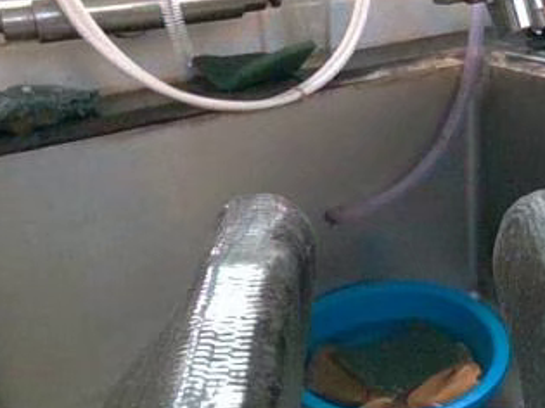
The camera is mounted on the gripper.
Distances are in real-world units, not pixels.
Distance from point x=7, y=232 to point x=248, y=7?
About 0.212 m
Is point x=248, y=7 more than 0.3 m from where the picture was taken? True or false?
True
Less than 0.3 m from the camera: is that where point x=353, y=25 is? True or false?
False
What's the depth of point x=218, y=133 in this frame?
About 0.477 m
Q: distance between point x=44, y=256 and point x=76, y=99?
About 0.102 m
